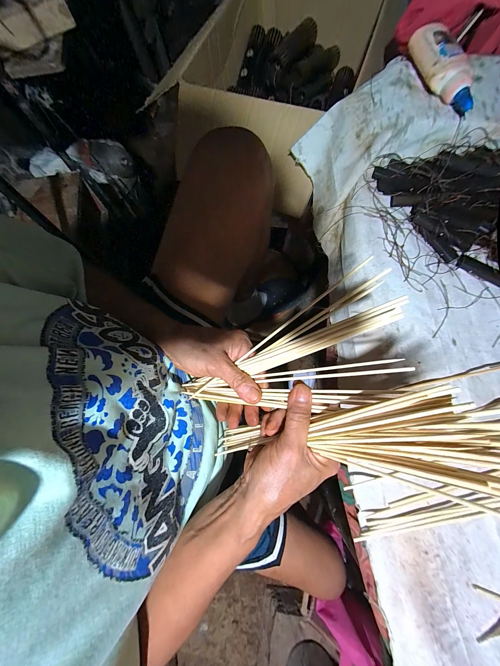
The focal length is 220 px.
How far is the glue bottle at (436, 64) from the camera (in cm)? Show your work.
Opposite edges: (419, 28), (471, 109)
True size ≈ 11.3 cm
Size in pixels = √((471 - 419)² + (109 - 28)²) = 96 px
Distance from the camera = focal length · true size / size in pixels = 220 · 11.3 / 96 = 25.9 cm
